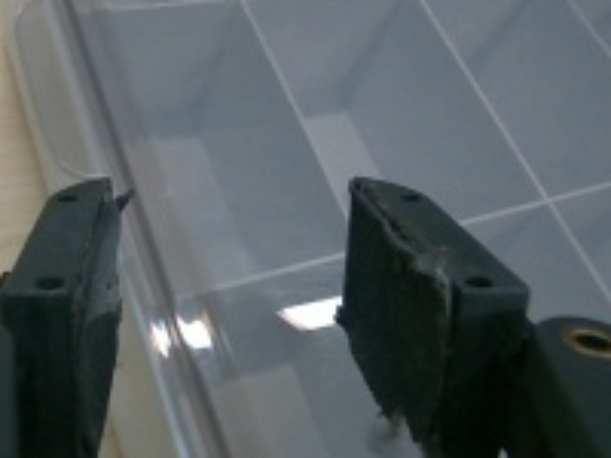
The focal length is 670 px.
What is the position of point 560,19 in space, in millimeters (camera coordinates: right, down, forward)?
(82, -69, 232)

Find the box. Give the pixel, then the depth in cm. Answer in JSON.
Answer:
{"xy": [450, 47], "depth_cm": 20.1}

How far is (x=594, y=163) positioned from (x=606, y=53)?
0.159 feet

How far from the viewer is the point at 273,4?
7.23 inches

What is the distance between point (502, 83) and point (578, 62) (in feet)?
0.114

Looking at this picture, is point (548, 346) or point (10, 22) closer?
point (548, 346)

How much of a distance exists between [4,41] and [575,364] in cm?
19.8

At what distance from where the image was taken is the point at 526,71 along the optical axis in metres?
0.214

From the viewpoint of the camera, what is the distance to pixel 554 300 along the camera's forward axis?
18.0cm

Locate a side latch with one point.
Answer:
(44, 105)

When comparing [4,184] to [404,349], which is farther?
[4,184]

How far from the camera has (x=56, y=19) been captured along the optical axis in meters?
0.125

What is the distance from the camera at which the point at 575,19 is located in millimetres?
235

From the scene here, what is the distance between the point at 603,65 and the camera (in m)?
0.229

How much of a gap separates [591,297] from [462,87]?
6.5 centimetres

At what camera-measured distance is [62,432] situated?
0.073m

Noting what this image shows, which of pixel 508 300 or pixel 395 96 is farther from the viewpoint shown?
pixel 395 96

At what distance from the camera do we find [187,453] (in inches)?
4.15

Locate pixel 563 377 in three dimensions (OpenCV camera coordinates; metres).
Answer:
(0.024, 0.014, 0.069)
